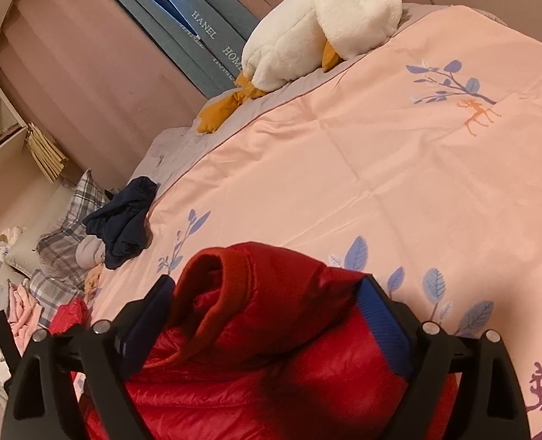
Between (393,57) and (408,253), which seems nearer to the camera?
(408,253)

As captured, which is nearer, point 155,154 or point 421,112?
point 421,112

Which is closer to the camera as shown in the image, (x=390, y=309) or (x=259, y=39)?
(x=390, y=309)

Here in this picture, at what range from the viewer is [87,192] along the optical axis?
1.08 metres

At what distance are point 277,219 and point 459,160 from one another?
24.2 cm

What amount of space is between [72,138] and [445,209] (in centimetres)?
185.1

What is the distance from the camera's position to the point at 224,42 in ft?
3.06

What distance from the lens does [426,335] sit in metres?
0.07

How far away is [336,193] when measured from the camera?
294 mm

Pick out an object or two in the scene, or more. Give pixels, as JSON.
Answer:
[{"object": "jacket", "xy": [266, 355]}]

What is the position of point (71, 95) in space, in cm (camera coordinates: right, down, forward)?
(-122.8, -74.8, 99.7)

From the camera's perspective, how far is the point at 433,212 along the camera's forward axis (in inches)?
7.43

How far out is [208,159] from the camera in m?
0.54

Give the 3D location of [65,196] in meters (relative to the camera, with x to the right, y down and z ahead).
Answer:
(-1.384, -0.144, 1.241)

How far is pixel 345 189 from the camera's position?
289mm

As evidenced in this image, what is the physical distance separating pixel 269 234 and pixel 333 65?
0.41 metres

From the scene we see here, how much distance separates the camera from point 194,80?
1044 mm

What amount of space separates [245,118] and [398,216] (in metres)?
0.43
